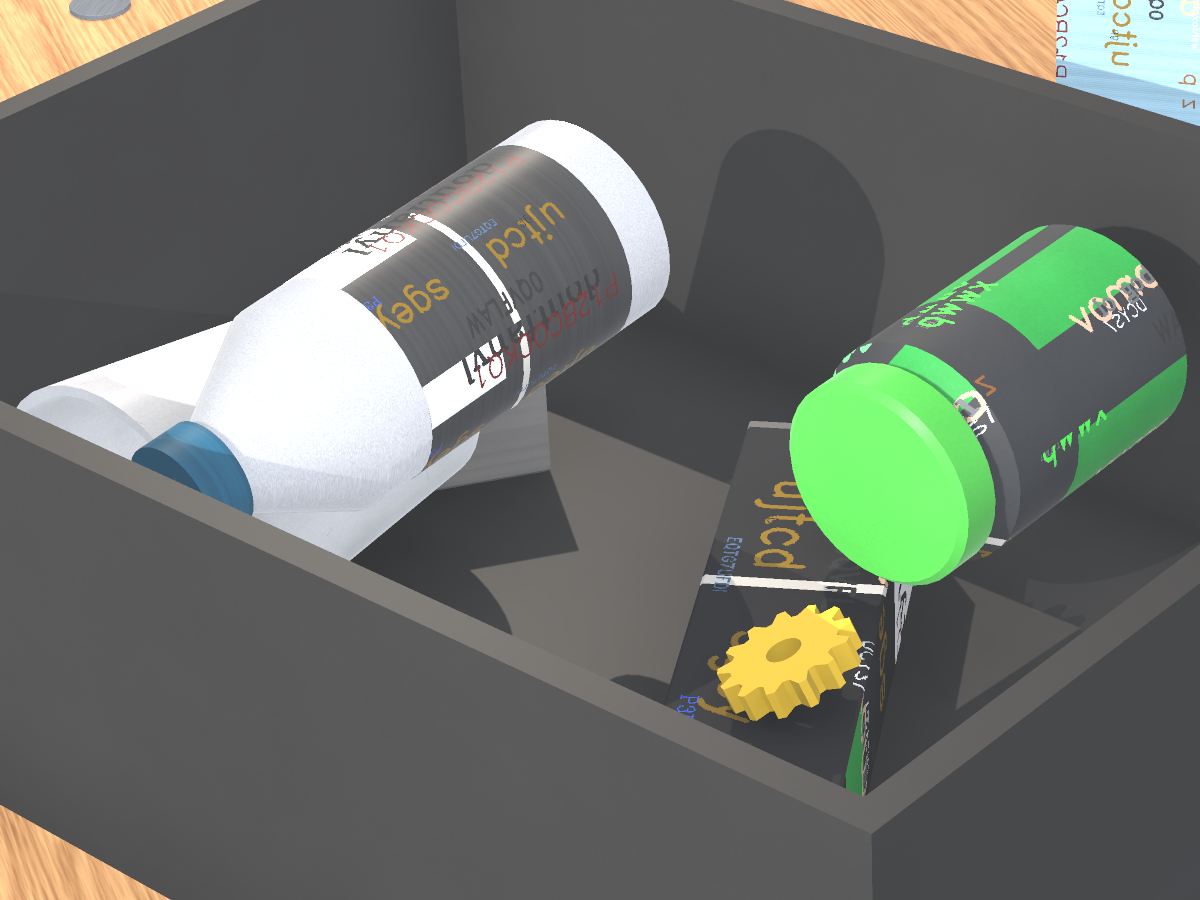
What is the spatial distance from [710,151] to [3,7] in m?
0.395

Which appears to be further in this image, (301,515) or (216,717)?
(301,515)

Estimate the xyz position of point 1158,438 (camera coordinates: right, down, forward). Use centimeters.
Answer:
(15.5, -0.3, 102.9)

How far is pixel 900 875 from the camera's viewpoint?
73.6 cm

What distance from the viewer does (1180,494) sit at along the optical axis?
3.385 ft

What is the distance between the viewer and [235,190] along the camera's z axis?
3.619 ft

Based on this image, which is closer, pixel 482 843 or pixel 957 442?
pixel 482 843

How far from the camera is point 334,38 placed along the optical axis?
3.658 feet

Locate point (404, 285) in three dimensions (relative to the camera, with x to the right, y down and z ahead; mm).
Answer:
(-49, -41, 924)

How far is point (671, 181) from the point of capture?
111.9 centimetres

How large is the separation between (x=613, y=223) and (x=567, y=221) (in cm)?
1.4

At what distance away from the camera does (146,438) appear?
3.086 feet

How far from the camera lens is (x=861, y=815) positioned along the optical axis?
728 mm

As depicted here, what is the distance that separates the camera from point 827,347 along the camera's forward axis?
1.103m

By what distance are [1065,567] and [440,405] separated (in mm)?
197

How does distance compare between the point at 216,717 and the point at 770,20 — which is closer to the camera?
the point at 216,717

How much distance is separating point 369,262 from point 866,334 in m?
0.211
